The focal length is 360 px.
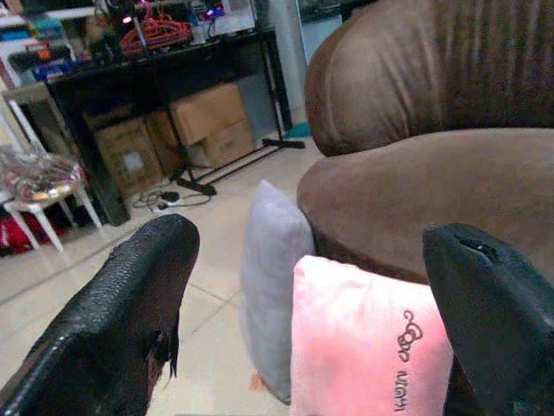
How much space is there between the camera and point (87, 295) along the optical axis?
0.062 metres

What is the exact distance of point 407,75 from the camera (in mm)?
832

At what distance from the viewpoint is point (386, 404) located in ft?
1.496

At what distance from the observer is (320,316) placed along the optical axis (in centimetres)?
52.8

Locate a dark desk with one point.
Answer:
[162, 76]

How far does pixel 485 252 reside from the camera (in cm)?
7.8

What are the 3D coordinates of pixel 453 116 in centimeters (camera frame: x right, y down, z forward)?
(41.6, -21.5, 84.7)

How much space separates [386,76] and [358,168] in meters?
0.277

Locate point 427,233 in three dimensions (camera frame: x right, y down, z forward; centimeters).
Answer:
(4.2, 0.7, 10.0)

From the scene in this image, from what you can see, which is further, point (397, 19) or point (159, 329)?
point (397, 19)

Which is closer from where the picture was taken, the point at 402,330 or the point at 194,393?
the point at 402,330

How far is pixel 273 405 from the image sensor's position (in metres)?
0.745

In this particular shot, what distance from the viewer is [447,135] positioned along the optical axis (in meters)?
0.789

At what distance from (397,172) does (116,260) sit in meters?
0.615

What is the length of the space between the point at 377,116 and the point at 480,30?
27.2 centimetres

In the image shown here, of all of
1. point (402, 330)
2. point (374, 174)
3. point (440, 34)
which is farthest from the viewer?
point (440, 34)

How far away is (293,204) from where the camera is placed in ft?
2.330

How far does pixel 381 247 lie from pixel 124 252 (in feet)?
1.620
